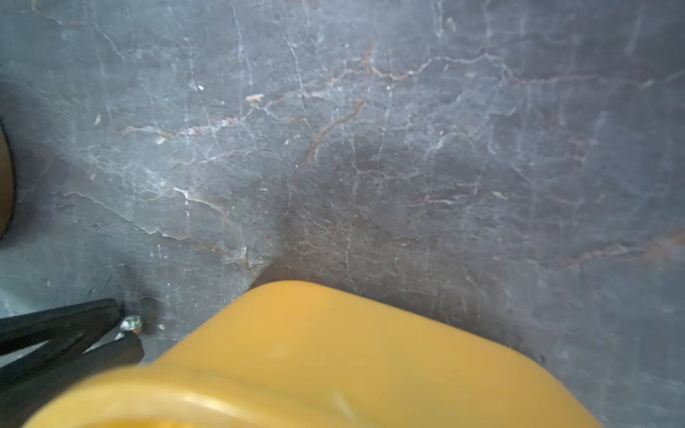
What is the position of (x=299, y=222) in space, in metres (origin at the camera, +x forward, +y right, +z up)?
(0.103, -0.016, -0.006)

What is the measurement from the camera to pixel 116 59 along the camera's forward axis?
0.350 ft

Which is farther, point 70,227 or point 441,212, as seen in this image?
point 70,227

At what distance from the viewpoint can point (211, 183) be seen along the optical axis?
10.7cm

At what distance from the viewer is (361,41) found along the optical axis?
88 mm

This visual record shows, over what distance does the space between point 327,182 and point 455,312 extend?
0.234 feet

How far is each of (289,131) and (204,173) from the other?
0.044 meters

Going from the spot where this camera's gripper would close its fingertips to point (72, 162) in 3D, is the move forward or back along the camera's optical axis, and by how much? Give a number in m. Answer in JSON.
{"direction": "forward", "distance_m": 0.024}

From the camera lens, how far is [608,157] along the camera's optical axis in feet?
0.265

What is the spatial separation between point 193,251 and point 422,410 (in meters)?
0.108

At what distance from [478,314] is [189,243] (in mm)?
130

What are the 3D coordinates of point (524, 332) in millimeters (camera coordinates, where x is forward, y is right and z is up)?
(94, 73, -46)

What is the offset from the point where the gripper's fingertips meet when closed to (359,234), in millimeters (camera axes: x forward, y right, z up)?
(4, 8, 40)

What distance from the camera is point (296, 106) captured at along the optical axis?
0.096 metres

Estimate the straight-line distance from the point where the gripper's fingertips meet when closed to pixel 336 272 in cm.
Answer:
2.6

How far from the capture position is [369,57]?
0.291 feet

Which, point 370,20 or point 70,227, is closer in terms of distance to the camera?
point 370,20

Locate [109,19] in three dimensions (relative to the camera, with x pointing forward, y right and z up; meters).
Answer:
(0.104, -0.100, 0.077)

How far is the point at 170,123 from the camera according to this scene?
0.350ft

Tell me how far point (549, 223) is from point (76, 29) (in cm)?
21.2

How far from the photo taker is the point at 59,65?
0.368 ft

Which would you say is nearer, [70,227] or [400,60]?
[400,60]

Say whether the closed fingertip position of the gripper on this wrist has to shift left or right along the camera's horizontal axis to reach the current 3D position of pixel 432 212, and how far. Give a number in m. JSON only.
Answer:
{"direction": "right", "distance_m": 0.036}

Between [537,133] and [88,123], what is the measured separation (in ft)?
0.628

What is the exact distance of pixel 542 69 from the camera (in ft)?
0.263
